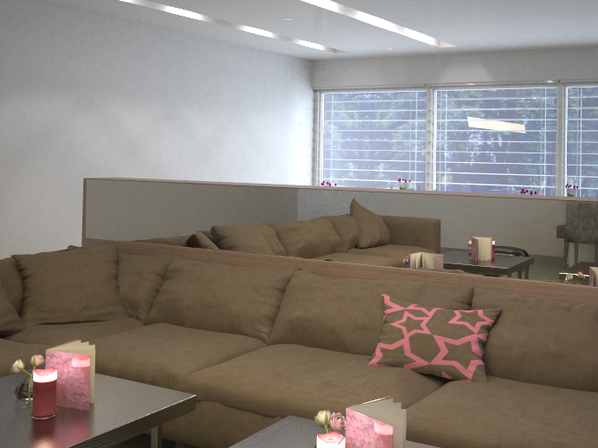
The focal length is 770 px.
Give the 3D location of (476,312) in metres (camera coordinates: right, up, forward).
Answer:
(0.63, -0.31, 2.75)

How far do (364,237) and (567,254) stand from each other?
87 cm

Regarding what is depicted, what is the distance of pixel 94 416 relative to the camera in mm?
2287

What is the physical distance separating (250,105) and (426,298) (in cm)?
713

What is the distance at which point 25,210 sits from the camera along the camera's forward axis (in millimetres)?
7046

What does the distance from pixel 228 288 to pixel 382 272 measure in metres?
0.66

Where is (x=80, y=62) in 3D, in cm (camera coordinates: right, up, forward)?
(-211, 155, 740)

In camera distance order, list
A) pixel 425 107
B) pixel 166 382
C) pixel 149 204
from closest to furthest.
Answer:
pixel 166 382 → pixel 149 204 → pixel 425 107

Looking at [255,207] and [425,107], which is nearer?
[255,207]

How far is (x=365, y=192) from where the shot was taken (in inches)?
131

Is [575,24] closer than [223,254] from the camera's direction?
No

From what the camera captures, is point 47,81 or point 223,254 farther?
point 47,81

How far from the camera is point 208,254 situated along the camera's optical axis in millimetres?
3822

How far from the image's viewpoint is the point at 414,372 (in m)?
2.76

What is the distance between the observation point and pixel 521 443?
2180 mm

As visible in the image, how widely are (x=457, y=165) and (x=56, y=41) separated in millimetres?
5296

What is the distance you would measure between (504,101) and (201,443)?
777cm

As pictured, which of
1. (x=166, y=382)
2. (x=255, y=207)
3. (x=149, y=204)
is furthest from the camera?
(x=149, y=204)

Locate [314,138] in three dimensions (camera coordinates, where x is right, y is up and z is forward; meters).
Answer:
(0.22, 1.25, 11.09)

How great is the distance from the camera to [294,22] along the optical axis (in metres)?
7.67

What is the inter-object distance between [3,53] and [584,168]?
21.6 feet

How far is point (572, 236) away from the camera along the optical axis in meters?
2.87

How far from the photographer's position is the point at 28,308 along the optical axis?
348cm
